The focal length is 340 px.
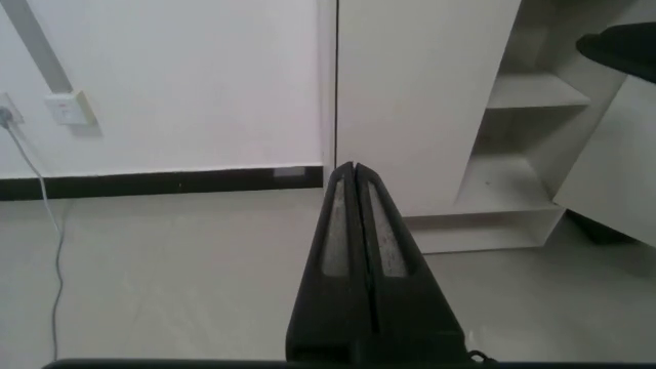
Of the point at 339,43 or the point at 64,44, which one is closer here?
the point at 339,43

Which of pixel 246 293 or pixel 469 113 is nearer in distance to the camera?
pixel 469 113

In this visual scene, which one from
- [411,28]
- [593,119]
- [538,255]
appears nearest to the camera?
[411,28]

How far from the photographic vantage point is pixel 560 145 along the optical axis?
1.926 ft

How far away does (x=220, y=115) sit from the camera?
0.70 metres

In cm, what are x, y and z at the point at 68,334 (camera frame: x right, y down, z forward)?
(-44.2, 25.2, 57.1)

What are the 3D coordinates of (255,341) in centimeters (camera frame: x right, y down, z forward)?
(-11.6, 25.8, 56.0)

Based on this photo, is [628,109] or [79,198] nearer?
[628,109]

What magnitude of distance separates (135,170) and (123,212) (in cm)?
9.9

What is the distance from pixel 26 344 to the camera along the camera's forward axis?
1.828 ft

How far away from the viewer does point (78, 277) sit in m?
0.65

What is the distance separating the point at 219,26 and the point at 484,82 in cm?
45.3

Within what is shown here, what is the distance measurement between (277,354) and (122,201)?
0.52 metres

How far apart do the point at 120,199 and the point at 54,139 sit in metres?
0.18

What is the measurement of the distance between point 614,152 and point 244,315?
0.66 meters

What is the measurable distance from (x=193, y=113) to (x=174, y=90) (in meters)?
0.06

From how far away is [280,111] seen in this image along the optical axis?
70.1 centimetres

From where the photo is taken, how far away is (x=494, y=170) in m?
0.68

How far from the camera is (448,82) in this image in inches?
17.36

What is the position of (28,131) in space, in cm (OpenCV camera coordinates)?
(-61.4, -11.9, 68.7)

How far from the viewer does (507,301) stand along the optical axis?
24.32 inches

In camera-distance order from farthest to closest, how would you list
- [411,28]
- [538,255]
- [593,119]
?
[538,255]
[593,119]
[411,28]

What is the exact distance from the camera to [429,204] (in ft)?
1.94
